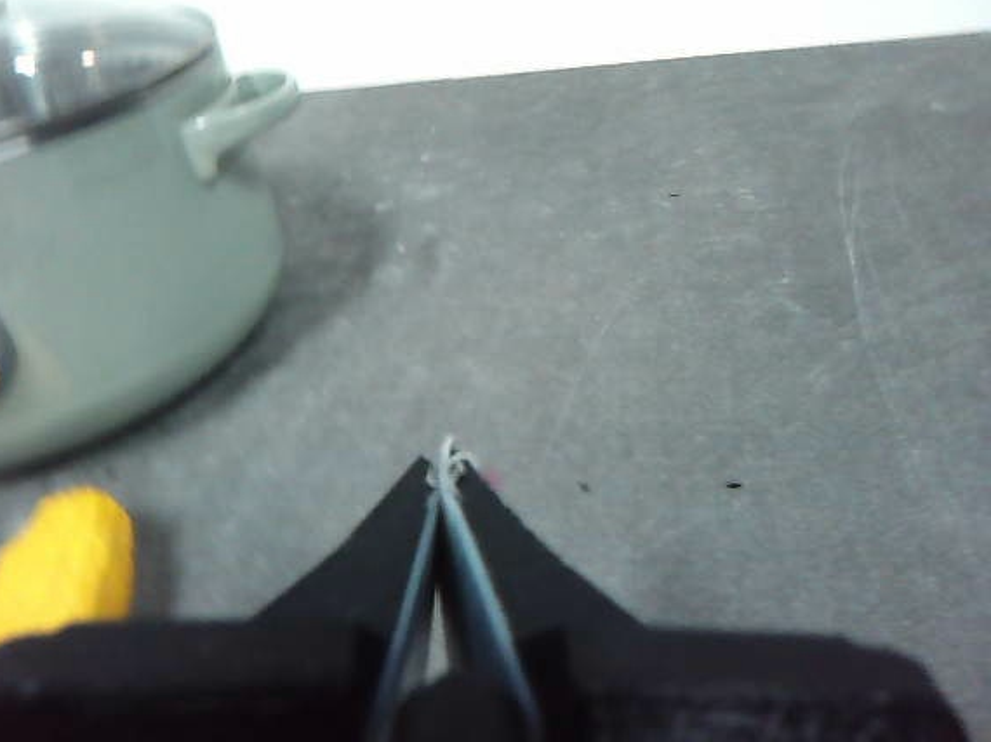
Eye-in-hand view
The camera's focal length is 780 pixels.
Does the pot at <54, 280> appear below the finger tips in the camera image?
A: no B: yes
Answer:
A
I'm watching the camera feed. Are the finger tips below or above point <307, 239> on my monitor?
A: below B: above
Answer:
A
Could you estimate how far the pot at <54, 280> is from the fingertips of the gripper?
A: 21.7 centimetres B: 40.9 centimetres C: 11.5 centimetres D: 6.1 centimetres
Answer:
A
